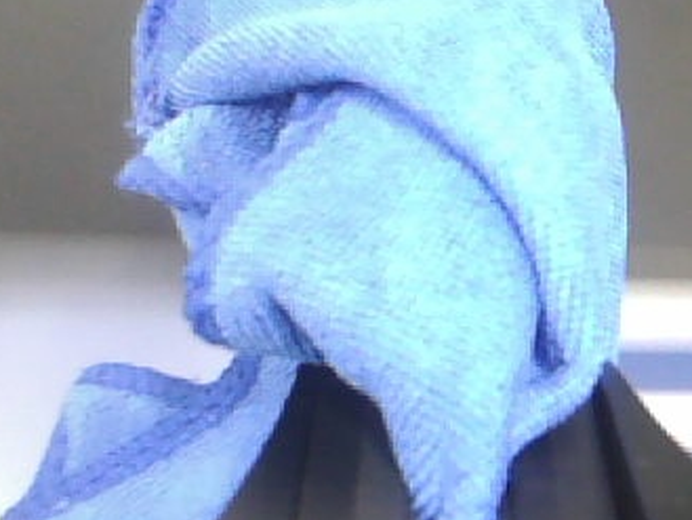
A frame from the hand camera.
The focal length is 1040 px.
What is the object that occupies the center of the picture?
It is a crumpled blue cloth.
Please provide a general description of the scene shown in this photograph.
A bunched-up light blue cloth with darker blue edging fills much of the view, apparently held by the dark gripper at the bottom of the frame. One corner of the cloth hangs out toward the lower left. The background is blurred, with a gray area above and a bright, whitish area below, including a bluish stripe at the right.
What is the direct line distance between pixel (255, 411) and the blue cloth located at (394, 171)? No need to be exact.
About 3 cm.
